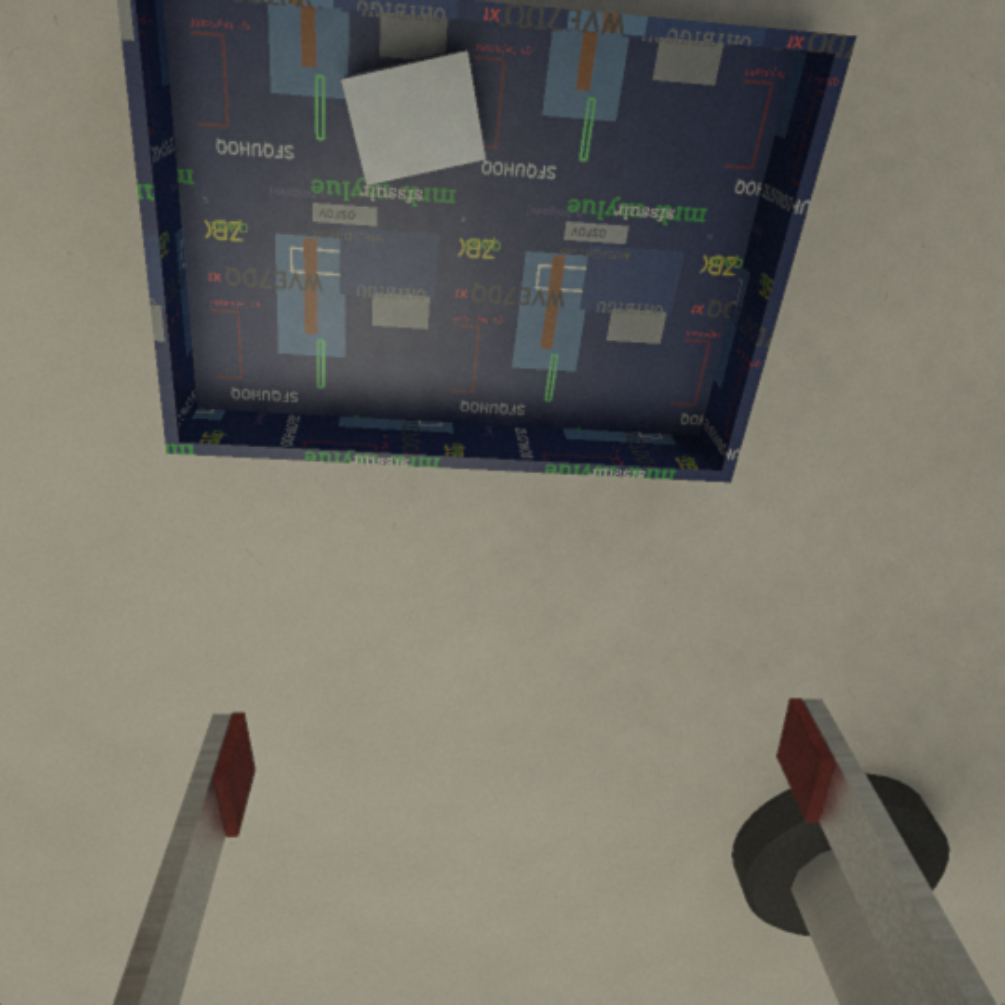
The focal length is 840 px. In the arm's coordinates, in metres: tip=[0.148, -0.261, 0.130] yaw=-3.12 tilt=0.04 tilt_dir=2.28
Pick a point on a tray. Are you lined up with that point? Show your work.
Tray: at (482, 270)
Spot straight below the gripper: (479, 461)
Error right in the image: about 0.003 m
Error up in the image: about 0.049 m
Image right, in the arm's axes = (cos(yaw), sin(yaw)) = (cos(-3.12), sin(-3.12)) = (-1.000, -0.022)
Image up, in the arm's axes = (-sin(yaw), cos(yaw)) = (0.022, -1.000)
Move = error right * image right + error up * image up = 0.003 * (-1.000, -0.022) + 0.049 * (0.022, -1.000) = (-0.002, -0.049) m
New position = tip + move = (0.148, -0.261) + (-0.002, -0.049) = (0.146, -0.310) m
Length of the move = sqrt((-0.002)^2 + (-0.049)^2) = 0.049 m
Lined up (within 0.02 m)? 0.049 >= 0.02, so no
